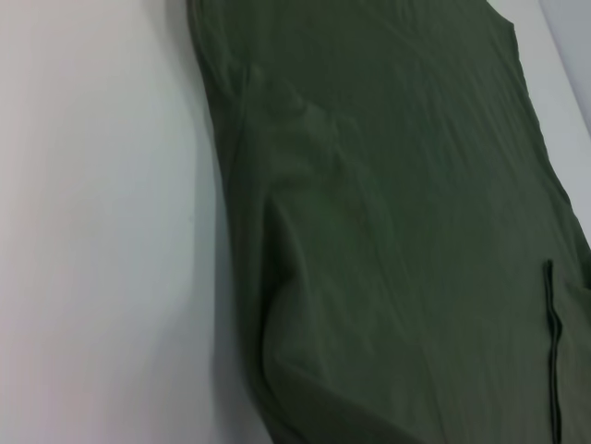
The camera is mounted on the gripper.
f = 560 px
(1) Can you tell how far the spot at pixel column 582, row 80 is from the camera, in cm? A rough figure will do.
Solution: 93 cm
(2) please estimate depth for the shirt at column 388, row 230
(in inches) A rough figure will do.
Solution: 12 in
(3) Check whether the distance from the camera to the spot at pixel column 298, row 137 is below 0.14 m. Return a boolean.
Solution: false
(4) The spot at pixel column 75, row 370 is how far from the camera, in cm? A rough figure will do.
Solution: 16 cm
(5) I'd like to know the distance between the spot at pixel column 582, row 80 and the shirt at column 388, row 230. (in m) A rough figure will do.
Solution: 0.79 m
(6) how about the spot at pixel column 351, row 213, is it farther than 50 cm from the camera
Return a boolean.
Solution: false
